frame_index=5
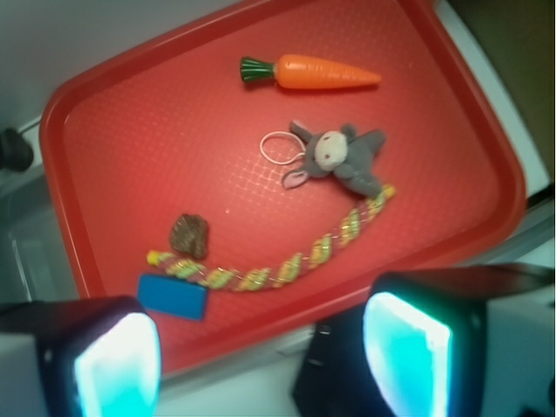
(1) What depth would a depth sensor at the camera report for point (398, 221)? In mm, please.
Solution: 248 millimeters
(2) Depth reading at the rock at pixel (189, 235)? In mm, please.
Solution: 238 millimeters
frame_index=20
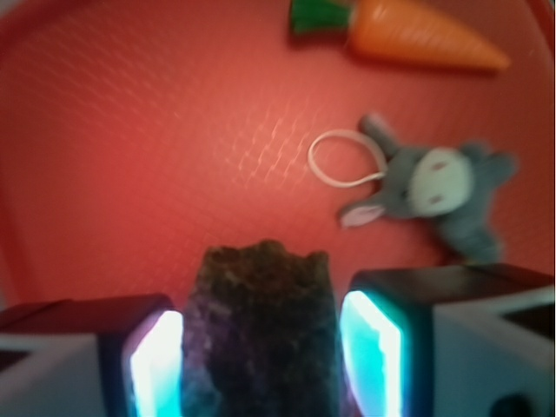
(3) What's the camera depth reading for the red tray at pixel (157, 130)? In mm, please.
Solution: 163 millimeters
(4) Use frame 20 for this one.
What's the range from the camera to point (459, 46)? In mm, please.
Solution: 141 millimeters
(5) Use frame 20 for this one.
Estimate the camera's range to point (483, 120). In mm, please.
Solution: 158 millimeters
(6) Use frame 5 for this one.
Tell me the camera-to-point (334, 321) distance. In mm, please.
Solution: 237 millimeters
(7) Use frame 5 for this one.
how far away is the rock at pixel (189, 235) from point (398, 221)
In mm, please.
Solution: 180 millimeters
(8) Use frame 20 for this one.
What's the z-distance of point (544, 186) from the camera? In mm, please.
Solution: 159 millimeters
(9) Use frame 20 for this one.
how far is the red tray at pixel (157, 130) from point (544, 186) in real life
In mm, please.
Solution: 236 millimeters
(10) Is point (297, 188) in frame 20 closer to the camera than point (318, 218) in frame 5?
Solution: Yes
